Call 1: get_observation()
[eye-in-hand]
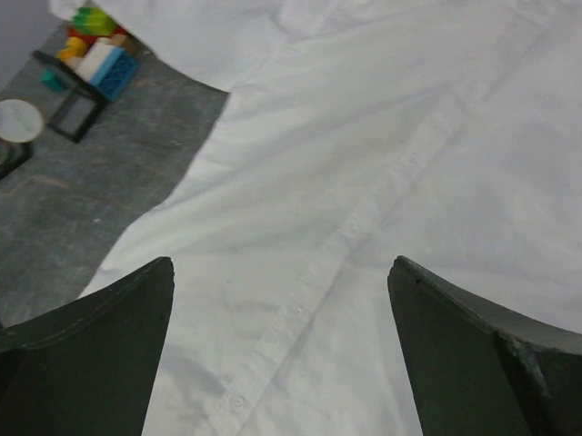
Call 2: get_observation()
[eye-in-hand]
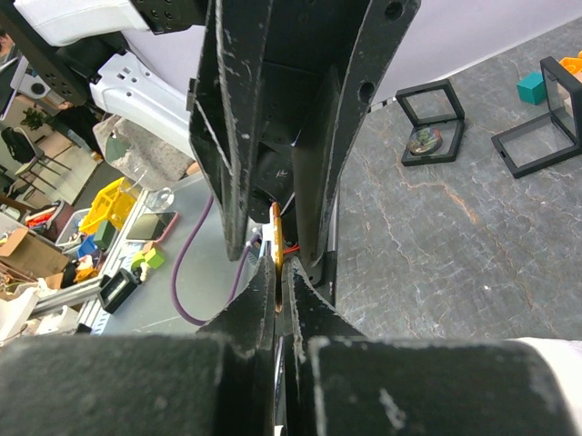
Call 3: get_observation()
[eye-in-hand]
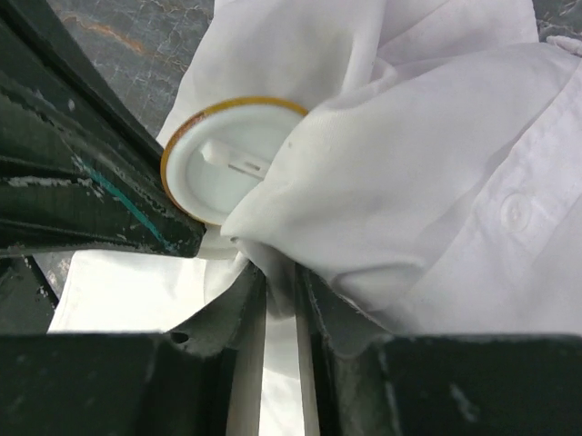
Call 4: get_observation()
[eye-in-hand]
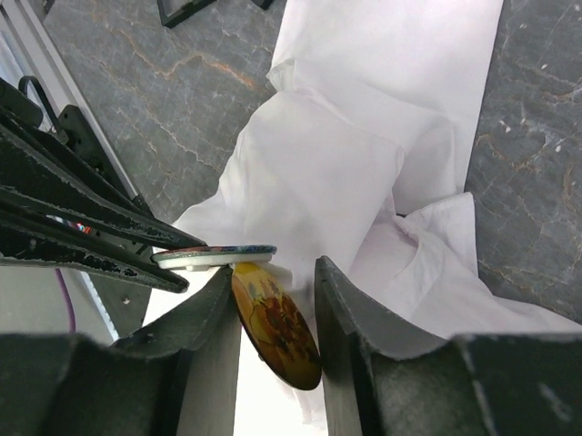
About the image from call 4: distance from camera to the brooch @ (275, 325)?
Approximately 0.122 metres
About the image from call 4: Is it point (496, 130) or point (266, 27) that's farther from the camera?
Point (266, 27)
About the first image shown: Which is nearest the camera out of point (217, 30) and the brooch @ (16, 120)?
The brooch @ (16, 120)
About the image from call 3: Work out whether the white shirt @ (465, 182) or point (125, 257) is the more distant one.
Point (125, 257)
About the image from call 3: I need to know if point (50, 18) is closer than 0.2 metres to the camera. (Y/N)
Y
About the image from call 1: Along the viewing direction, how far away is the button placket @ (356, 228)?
Approximately 0.351 metres
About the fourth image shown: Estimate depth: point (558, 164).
Approximately 0.248 metres
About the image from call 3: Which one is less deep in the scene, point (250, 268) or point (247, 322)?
Point (247, 322)
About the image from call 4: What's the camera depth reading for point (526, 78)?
Approximately 0.255 metres
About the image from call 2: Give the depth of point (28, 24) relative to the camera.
Approximately 0.379 metres
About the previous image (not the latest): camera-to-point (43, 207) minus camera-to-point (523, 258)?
Approximately -0.038 metres
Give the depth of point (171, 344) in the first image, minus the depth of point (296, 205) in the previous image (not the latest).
0.255 metres
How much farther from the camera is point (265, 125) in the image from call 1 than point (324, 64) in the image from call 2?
0.251 metres
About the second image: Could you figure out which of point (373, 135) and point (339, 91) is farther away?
Point (373, 135)
